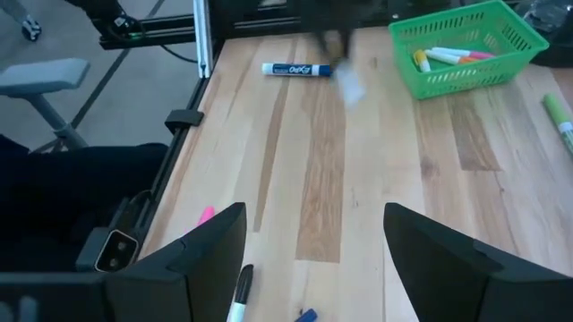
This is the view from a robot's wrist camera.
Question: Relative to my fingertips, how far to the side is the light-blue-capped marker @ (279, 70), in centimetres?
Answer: left: 2.3 centimetres

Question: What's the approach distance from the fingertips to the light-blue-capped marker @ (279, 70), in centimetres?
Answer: 38.1 centimetres

